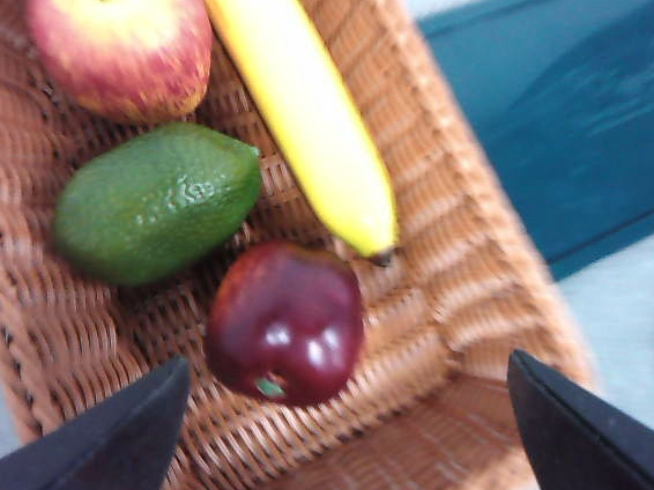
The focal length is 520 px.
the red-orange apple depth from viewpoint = 19.6 cm
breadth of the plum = 5.9 cm
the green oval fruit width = 5.3 cm
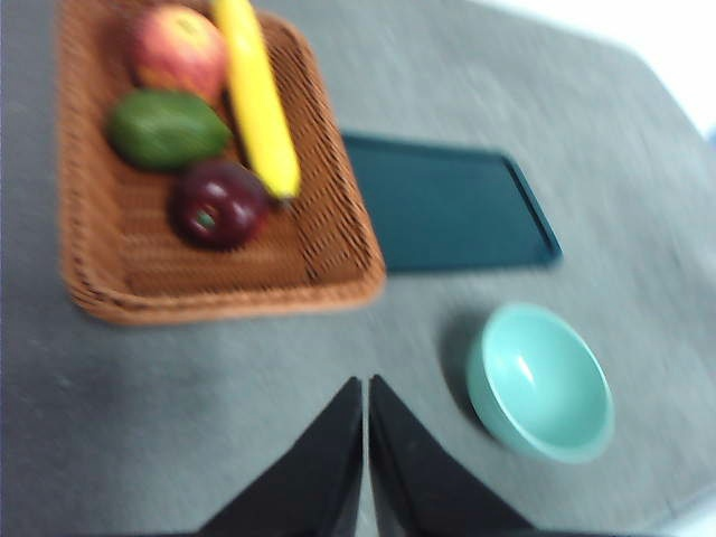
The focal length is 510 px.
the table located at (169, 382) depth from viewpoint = 31.7 cm
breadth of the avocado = 5.6 cm
